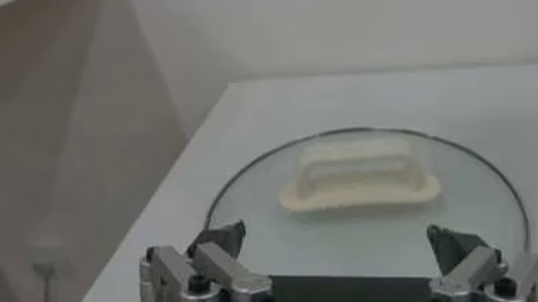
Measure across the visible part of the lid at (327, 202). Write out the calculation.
Actual size ~ 29.1 cm
Endpoints: (213, 202), (520, 202)
Size in the image = 520 - 213 = 307 px
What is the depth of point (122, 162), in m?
0.840
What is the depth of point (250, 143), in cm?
55.8
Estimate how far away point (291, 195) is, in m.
0.414
